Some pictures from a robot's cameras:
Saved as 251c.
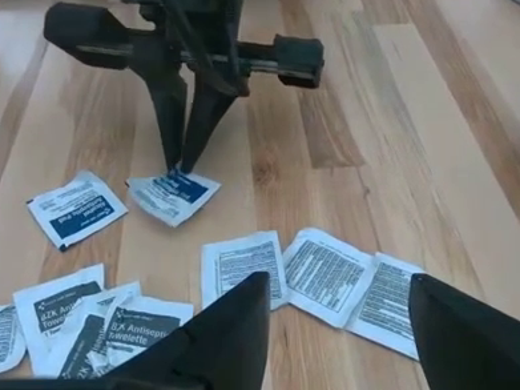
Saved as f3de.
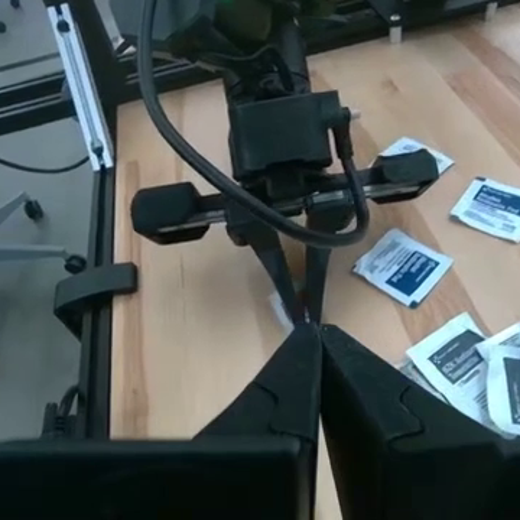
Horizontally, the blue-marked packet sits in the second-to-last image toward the left.
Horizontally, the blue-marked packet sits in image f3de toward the right.
